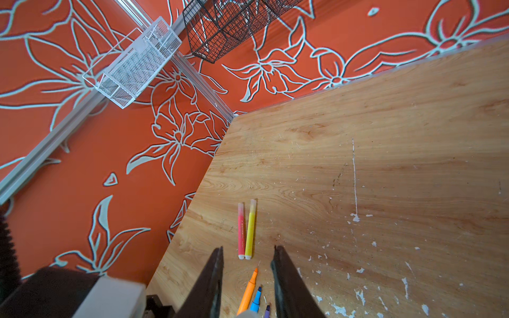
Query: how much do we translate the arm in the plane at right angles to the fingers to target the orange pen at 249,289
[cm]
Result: 0.4cm right; 29.9cm down
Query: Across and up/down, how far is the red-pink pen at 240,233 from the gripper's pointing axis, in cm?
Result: 1.6cm left; 27.9cm down
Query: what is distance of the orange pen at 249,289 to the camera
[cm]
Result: 35.5cm
